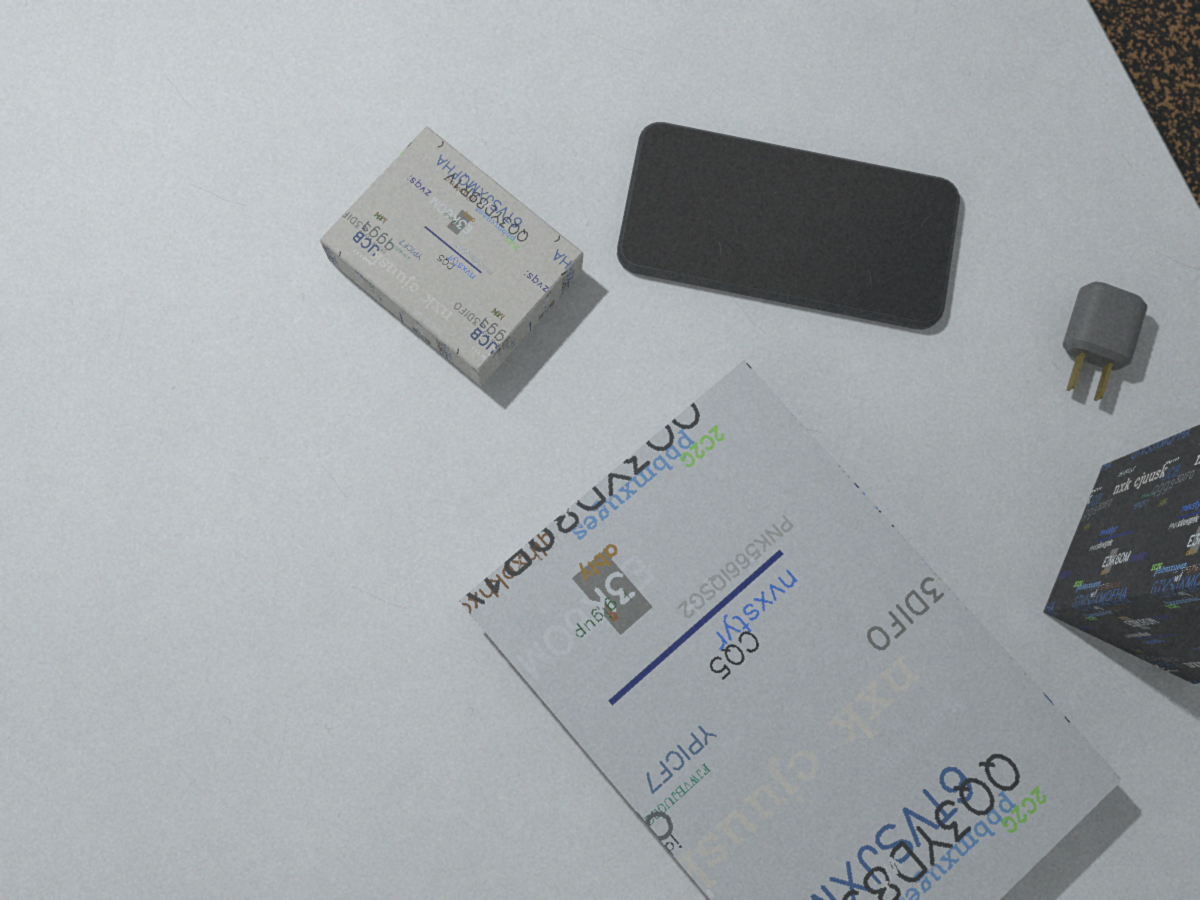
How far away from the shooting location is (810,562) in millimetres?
527

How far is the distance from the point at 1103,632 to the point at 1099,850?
90 millimetres

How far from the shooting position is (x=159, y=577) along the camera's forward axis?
1.764 ft

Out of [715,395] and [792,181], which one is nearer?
[715,395]

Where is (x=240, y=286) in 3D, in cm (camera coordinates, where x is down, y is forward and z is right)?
(-7.1, 56.3, -15.7)

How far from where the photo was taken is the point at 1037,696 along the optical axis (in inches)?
20.51

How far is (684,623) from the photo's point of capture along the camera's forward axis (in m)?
0.520

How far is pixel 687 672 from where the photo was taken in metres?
0.516

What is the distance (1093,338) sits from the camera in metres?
0.557

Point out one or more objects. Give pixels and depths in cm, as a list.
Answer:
- box [453,255]: 54.2 cm
- book [785,673]: 51.8 cm

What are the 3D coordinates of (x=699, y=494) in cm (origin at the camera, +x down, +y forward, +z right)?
(1.8, 53.0, 4.1)

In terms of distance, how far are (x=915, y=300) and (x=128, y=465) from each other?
1.137ft

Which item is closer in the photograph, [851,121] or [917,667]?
[917,667]

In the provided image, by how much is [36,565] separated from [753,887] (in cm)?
32.0

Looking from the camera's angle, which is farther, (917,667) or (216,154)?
(216,154)

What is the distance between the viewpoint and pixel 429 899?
51.8cm

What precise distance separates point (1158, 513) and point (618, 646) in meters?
0.211

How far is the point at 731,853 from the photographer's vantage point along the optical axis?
19.83 inches
